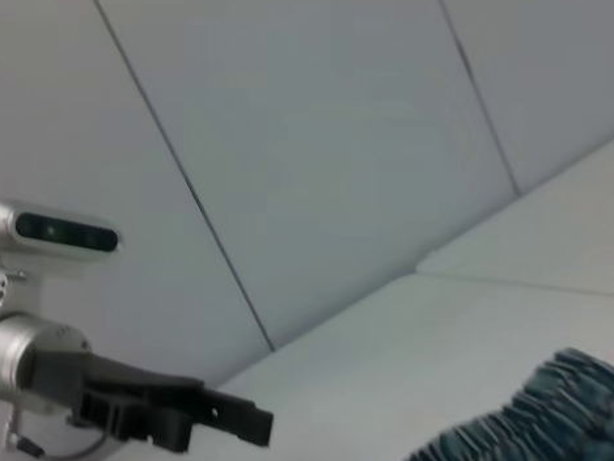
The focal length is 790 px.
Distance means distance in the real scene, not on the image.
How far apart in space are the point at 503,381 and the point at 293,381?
0.25 meters

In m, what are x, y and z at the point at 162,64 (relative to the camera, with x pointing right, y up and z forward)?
(-0.157, 0.181, 0.864)

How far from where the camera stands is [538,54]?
105.0cm

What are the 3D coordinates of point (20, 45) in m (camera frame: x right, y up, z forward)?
(-0.293, 0.189, 0.806)

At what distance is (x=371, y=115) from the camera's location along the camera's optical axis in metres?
0.96

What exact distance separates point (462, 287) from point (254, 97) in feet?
1.03

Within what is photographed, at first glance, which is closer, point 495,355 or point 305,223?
point 495,355

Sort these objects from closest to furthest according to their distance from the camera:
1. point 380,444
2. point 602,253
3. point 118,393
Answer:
point 118,393
point 380,444
point 602,253

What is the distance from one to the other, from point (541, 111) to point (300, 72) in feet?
1.12

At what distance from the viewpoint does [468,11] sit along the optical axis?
1.01 meters

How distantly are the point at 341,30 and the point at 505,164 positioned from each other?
11.12 inches

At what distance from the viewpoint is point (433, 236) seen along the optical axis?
39.66 inches

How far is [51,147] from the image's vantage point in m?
0.82

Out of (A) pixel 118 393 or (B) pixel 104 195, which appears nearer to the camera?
(A) pixel 118 393

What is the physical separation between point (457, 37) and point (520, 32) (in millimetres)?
93

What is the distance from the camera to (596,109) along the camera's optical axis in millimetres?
1091

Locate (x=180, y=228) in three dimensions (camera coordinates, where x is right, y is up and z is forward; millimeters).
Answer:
(-142, 2, 881)

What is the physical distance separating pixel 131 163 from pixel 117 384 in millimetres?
425

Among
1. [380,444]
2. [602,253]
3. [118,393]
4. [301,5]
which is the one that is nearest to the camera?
[118,393]

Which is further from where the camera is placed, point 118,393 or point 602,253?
point 602,253

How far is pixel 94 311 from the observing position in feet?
2.79

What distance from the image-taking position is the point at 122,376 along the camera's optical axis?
479 millimetres

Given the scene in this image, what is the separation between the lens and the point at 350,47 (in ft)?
3.12
